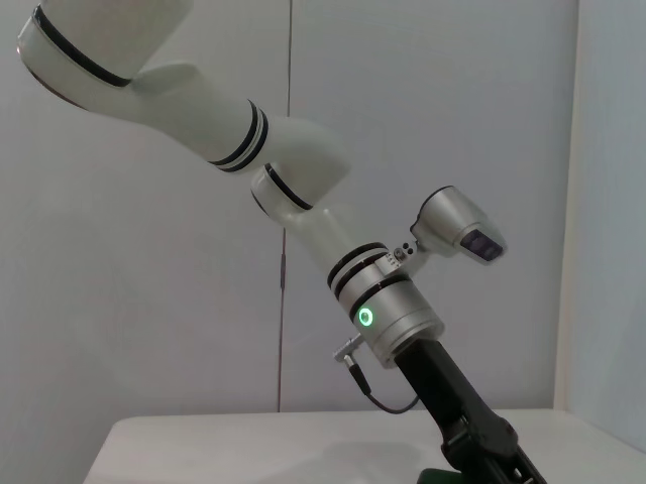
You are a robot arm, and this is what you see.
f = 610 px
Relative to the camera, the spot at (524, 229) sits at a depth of 80.4 cm.
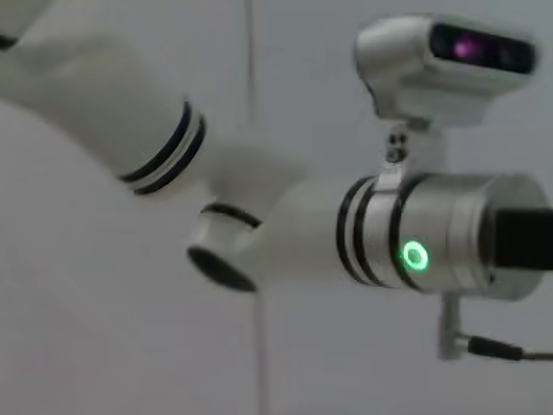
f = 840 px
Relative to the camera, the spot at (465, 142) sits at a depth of 76.4 cm.
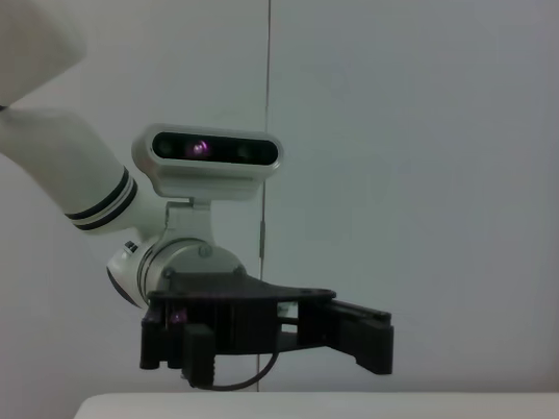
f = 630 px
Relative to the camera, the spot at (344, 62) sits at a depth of 70.0 cm.
